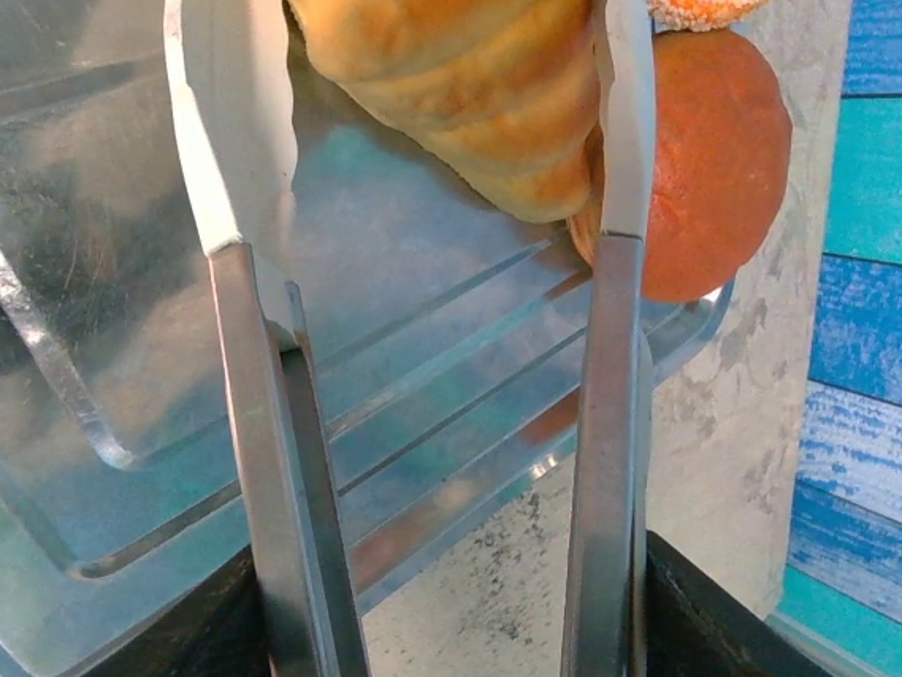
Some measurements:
Query: If you cut the photo in half but wanted to keep the round brown bun near (x=722, y=114), which half would you keep, right or left?
Result: right
Query: Suppose a camera move to centre the grey metal tray near (x=91, y=504) is too large. Which side of centre will the grey metal tray near (x=91, y=504) end up on, left or right?
Result: right
Query: Would cropping away the right half of this picture keep the part of the grey metal tray near (x=91, y=504) in view?
Result: yes
Query: If objects are stored in an array ordered by image column, with index 0 at the left, which gets the last index: the round brown bun near (x=722, y=114) or the ridged golden croissant near (x=474, y=64)?
Result: the round brown bun
